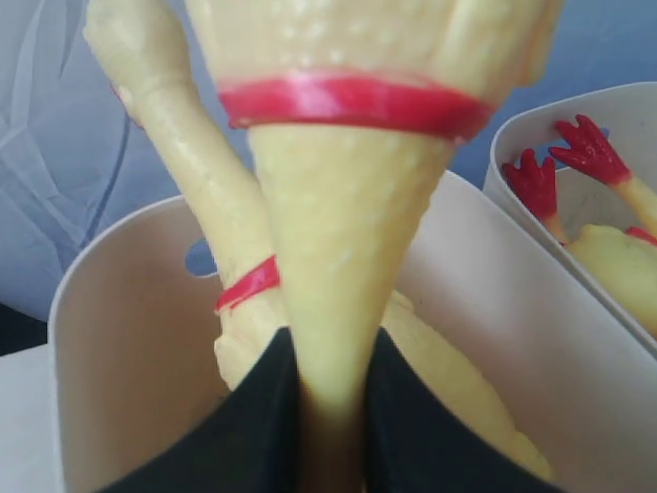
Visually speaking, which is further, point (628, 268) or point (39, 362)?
point (39, 362)

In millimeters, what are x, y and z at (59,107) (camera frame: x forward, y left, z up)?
(366, 191, 99)

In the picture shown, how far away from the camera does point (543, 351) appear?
213 millimetres

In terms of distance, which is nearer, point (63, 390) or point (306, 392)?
point (306, 392)

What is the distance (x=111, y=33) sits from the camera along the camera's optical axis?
209 millimetres

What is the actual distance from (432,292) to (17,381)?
24.8 centimetres

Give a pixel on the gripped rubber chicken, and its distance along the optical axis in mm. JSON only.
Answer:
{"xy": [350, 311], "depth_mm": 93}

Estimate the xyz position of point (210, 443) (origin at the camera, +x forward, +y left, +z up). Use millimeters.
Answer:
(72, 16, -27)

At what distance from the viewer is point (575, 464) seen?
0.681 ft

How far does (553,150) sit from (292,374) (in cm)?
25.3

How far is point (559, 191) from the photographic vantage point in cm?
30.6

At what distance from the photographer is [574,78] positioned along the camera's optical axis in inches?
20.47

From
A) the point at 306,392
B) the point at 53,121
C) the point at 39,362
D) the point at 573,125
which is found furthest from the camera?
the point at 53,121

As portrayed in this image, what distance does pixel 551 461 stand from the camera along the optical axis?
0.218 m

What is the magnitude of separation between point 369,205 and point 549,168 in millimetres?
236

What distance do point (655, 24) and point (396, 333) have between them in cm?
49.6

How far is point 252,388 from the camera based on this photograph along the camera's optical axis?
88 millimetres

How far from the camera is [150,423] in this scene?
23.2 cm
